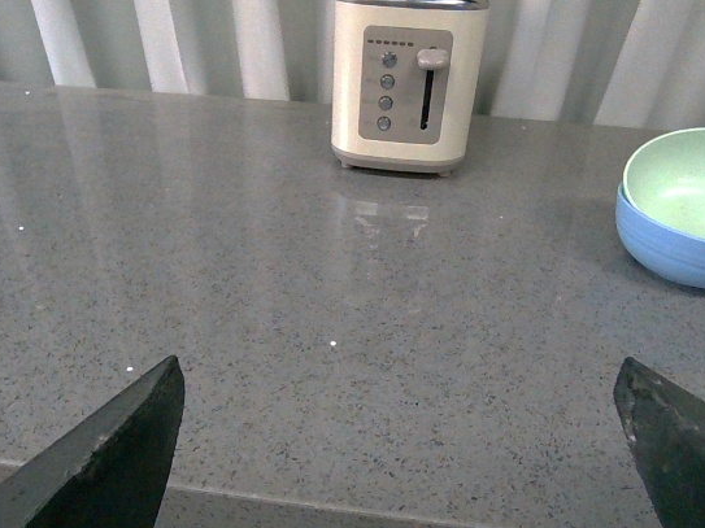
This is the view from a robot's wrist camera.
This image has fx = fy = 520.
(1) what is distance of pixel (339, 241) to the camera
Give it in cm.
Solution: It's roughly 44.4cm from the lens.
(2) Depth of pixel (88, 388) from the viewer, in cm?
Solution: Its depth is about 29.1cm.
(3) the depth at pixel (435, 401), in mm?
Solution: About 294mm from the camera.
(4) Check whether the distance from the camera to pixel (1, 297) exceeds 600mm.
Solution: no
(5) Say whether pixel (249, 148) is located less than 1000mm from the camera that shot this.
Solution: yes
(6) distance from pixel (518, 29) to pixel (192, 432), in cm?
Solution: It comes to 68.7cm.
